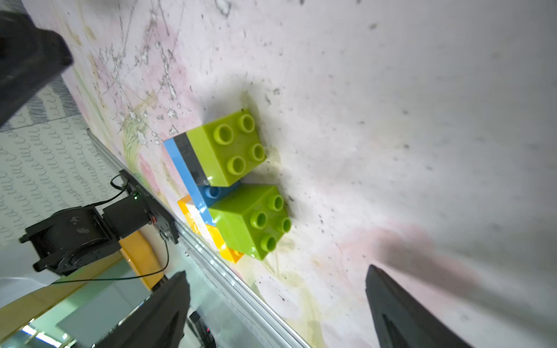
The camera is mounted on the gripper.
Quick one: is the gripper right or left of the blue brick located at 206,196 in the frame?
Right

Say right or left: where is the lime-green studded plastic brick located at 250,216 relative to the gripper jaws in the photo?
Left

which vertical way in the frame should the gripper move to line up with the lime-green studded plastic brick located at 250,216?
Up

